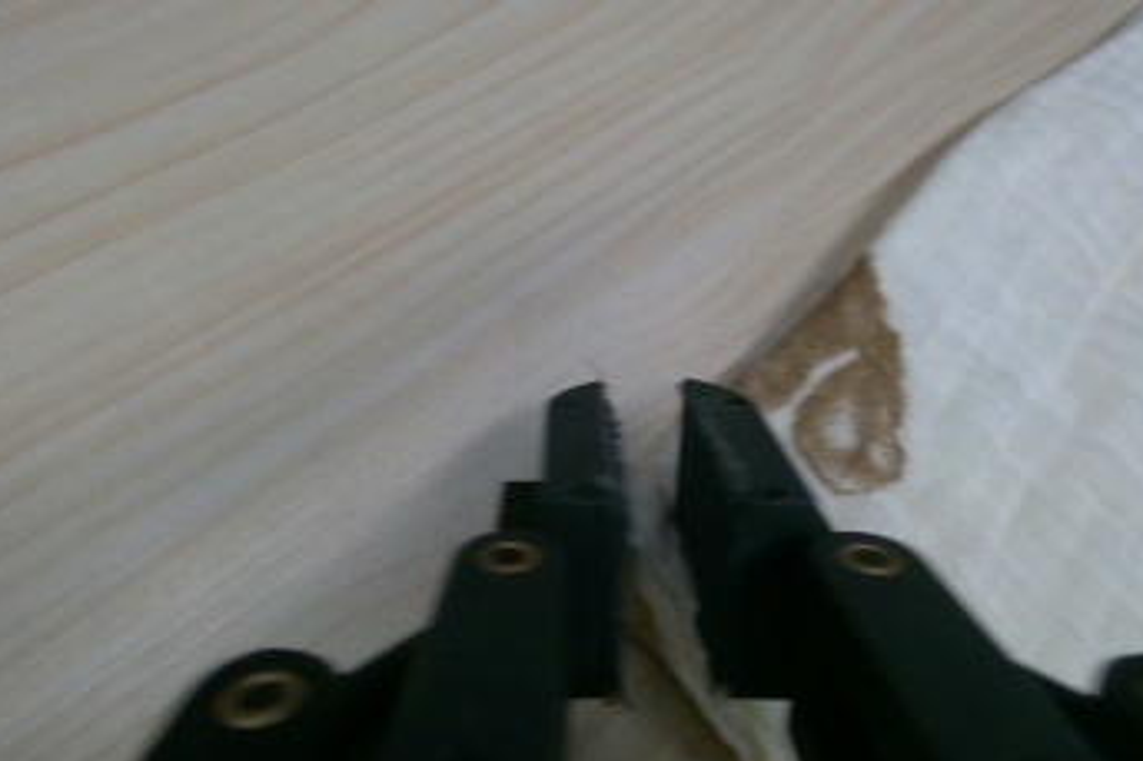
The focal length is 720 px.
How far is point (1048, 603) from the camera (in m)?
0.11
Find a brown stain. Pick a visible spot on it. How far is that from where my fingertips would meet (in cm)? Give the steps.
Where the fingertips would meet: at (647, 440), depth ≈ 11.2 cm
Brown stain: at (848, 420), depth ≈ 10.0 cm
Ahead = object depth − fingertip depth = 10.0 − 11.2 = -1.2 cm
Right of the fingertips ≈ 2.7 cm
Down from the fingertips ≈ -0.3 cm
Total distance = √(ahead² + right² + down²) = √((-1.2)² + 2.7² + (-0.3)²) = 3.0 cm
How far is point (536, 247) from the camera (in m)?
0.13
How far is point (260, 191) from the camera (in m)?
0.13
